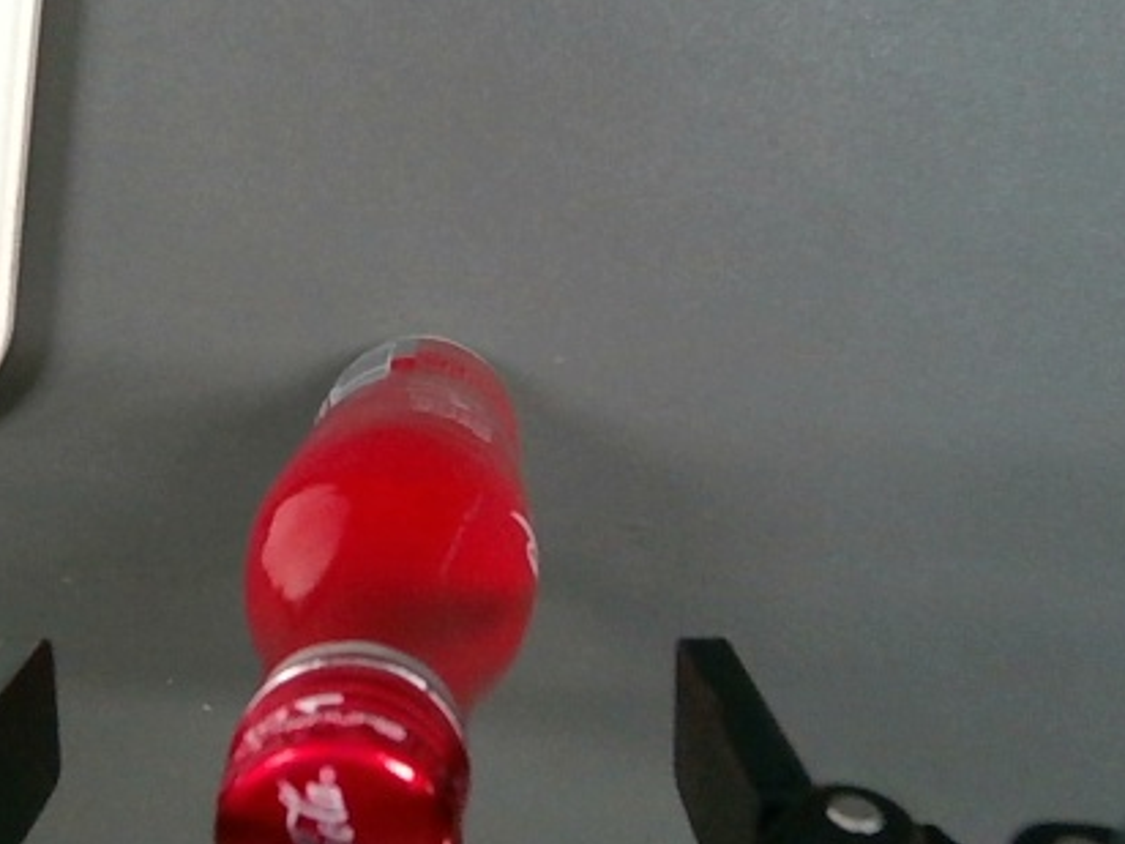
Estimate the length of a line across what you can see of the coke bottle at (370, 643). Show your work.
Physical size ≈ 4.1 cm
Edges: (251, 623), (506, 666)
Apparent size = √((506 - 251)² + (666 - 623)²) = 259 px
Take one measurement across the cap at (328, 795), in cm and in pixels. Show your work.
Physical size ≈ 2.7 cm
Edges: (224, 780), (459, 815)
Apparent size = √((459 - 224)² + (815 - 780)²) = 238 px
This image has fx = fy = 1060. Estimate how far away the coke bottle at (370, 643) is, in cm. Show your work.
Distance = focal length · physical size / apparent size = 1060 · 4.1 / 259 = 16.8 cm
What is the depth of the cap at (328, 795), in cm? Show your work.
Distance = focal length · physical size / apparent size = 1060 · 2.7 / 238 = 12.0 cm
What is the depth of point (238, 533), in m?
0.299
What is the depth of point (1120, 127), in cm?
28.4
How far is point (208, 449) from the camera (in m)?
0.296
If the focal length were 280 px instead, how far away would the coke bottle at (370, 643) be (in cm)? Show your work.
Distance = focal length · physical size / apparent size = 280 · 4.1 / 259 = 4.4 cm
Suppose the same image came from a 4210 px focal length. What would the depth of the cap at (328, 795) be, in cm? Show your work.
Distance = focal length · physical size / apparent size = 4210 · 2.7 / 238 = 47.8 cm
